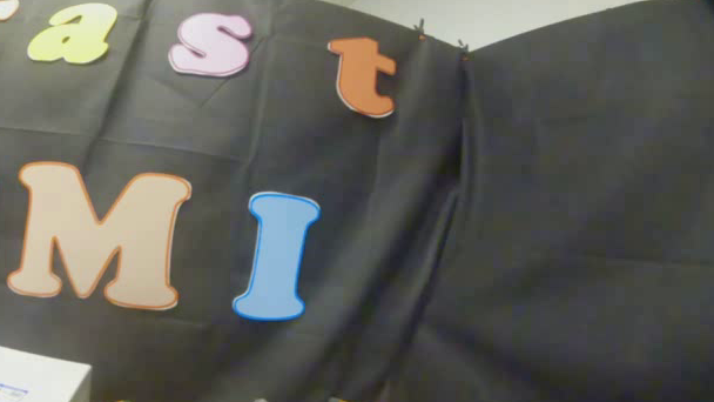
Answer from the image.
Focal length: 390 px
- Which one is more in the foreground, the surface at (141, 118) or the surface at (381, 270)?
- The surface at (141, 118).
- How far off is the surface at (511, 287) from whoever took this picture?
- 802 mm.
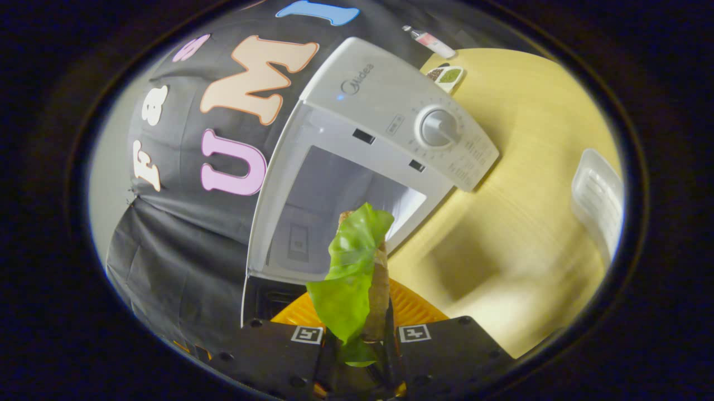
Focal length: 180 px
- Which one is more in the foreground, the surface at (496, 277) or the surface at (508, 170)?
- The surface at (496, 277).
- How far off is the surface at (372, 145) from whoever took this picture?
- 181 mm.
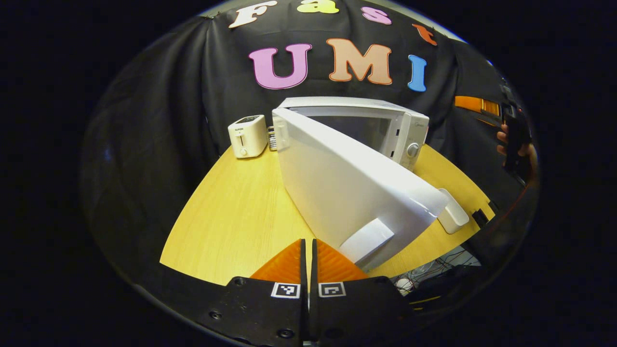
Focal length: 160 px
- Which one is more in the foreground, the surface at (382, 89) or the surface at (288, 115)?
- The surface at (288, 115).
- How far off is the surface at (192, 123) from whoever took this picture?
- 570 mm.
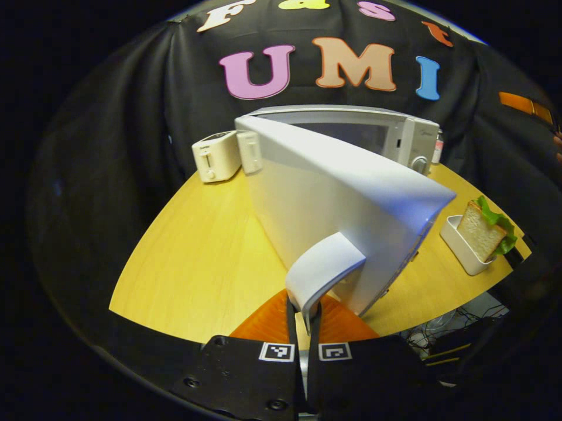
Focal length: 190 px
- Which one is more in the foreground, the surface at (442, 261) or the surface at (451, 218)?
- The surface at (442, 261).
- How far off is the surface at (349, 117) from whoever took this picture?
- 285 mm.
